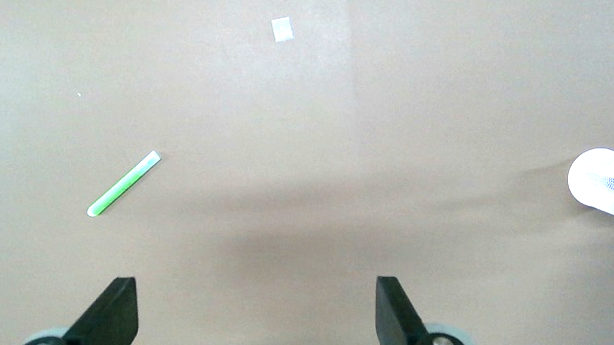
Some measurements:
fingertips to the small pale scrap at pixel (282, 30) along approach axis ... 41 cm
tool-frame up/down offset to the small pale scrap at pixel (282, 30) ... Up 17 cm
